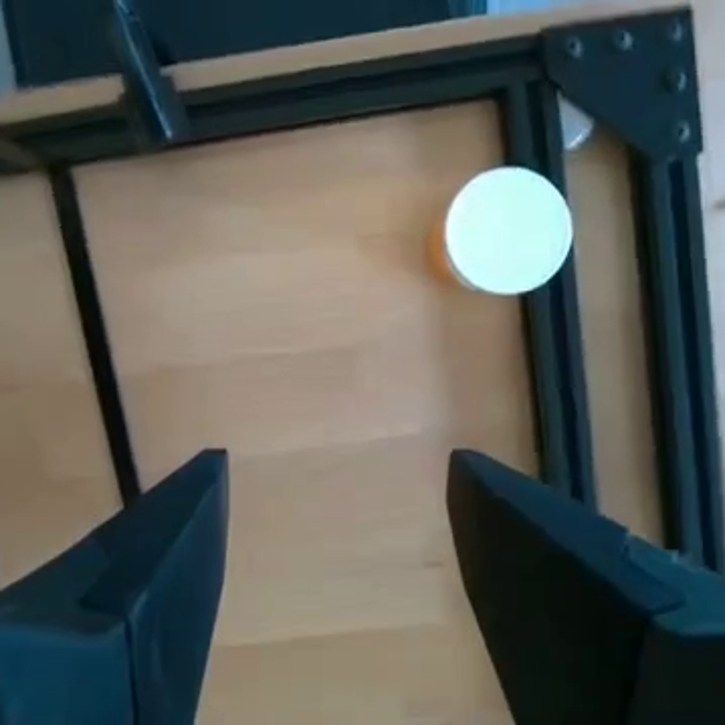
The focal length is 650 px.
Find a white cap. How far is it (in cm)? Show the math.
Position in the image: (507, 225)
Edge pixels: (445, 231), (572, 231)
Apparent span = 572 − 445 = 127 px
Physical span ≈ 4.5 cm
Distance from the camera = focal length × physical span / apparent span = 650 × 4.5 / 127 = 23.0 cm
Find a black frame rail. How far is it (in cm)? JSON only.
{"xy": [616, 61], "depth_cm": 26.3}
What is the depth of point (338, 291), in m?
0.304
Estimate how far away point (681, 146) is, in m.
0.266
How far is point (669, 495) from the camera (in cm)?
29.8
